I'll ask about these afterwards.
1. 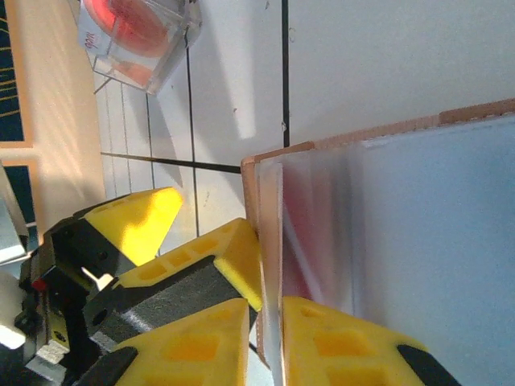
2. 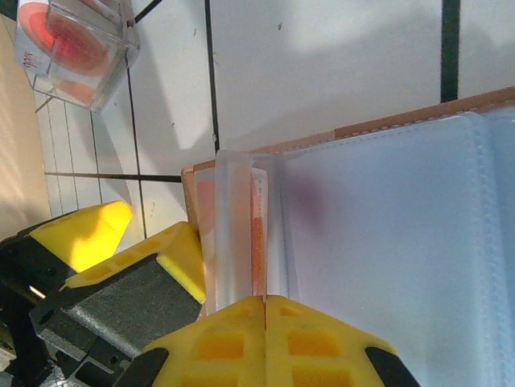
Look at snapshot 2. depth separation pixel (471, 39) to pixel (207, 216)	6.9 centimetres
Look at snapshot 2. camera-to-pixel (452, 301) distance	7.6 centimetres
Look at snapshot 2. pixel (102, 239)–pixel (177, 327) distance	12.3 centimetres
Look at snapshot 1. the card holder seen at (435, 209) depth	7.7 centimetres
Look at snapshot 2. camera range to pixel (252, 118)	13.1 centimetres
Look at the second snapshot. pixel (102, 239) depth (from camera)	23.0 centimetres
